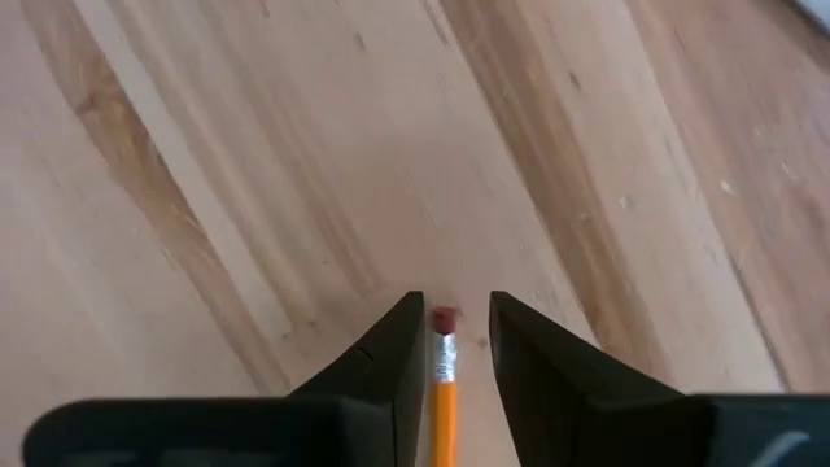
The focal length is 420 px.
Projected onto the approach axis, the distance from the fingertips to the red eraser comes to 0.6 cm.
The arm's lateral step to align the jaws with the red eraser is 0.4 cm left.
